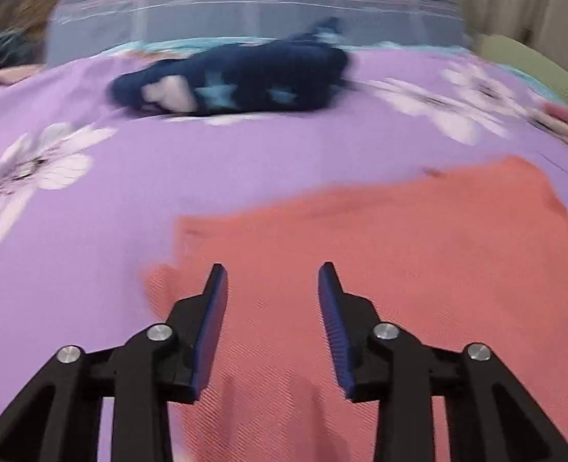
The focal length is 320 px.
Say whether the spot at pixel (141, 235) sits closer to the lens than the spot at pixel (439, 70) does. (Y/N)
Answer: Y
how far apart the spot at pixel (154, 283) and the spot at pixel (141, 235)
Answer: 0.056m
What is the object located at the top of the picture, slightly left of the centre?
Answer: It is a dark navy, soft-looking item with lighter blue star shapes on it.
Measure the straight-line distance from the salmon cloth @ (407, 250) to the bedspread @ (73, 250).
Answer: 0.256m
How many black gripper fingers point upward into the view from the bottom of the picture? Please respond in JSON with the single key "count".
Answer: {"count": 2}
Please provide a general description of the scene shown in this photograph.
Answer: A salmon-coloured cloth lies spread over a purple surface printed with pale flowers, which appears to be bedding. A dark navy item with lighter blue star shapes rests near the top of the view. Two black gripper fingers extend into the picture from the bottom edge.
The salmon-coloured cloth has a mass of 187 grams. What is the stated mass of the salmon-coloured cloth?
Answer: The stated mass of the salmon-coloured cloth is 187 grams.
